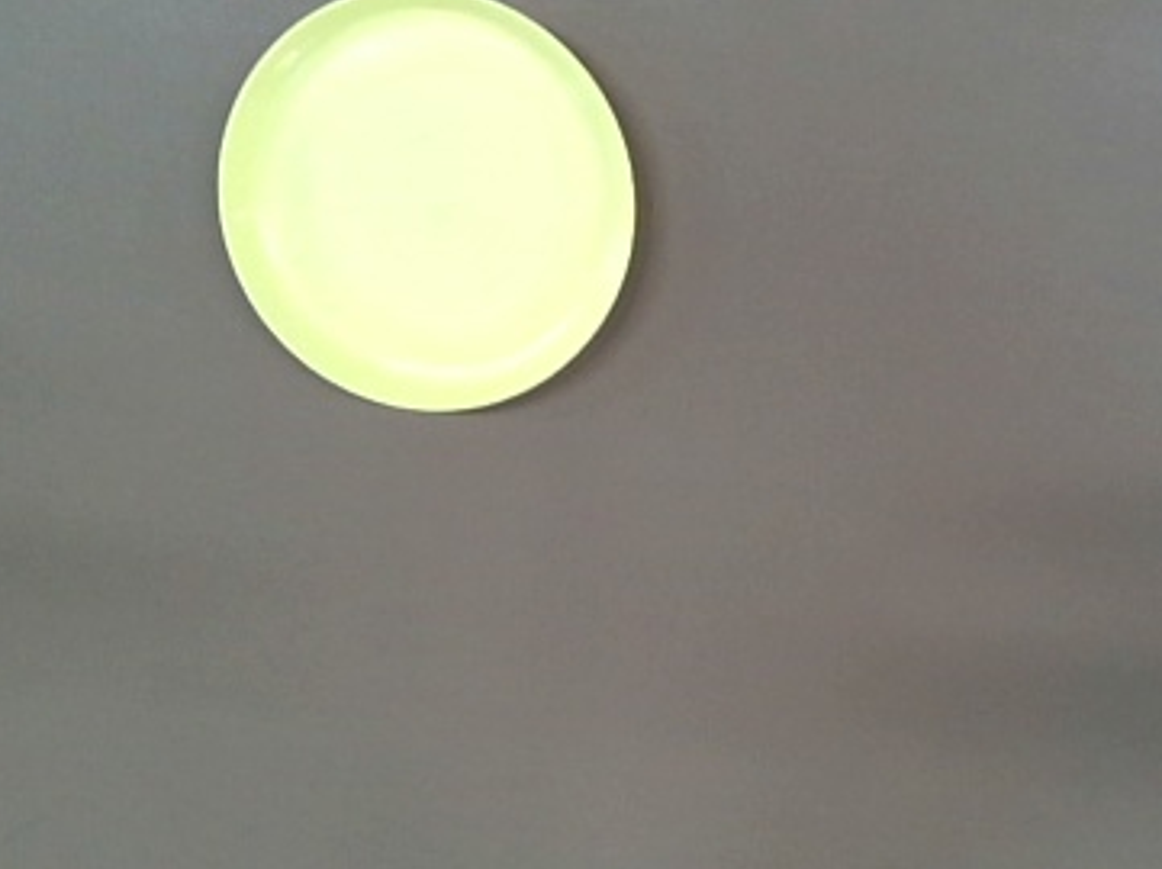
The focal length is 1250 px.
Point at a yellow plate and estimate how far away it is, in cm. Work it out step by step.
Pixel: (423, 156)
Edge pixels: (220, 197), (632, 197)
Apparent size = 632 - 220 = 412 px
Real size ~ 18.6 cm
Distance from the camera = focal length * real size / apparent size = 1250 * 18.6 / 412 = 56.4 cm
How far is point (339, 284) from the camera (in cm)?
57.6
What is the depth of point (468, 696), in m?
0.63
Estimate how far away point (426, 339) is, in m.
0.58
